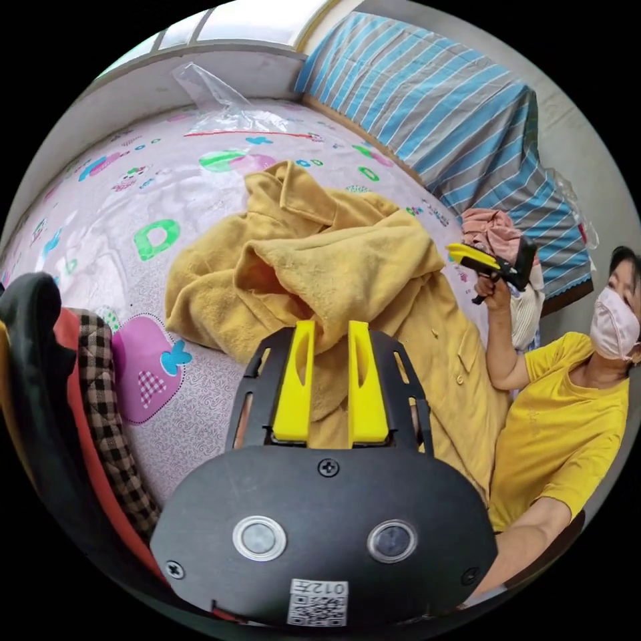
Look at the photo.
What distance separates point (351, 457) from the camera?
~4.9 centimeters
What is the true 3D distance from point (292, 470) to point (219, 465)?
~2.4 centimeters
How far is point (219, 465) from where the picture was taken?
~4.4 centimeters
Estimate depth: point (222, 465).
~4.4 centimeters
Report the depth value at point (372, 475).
~4.4 centimeters
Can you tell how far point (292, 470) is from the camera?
~4.6 centimeters
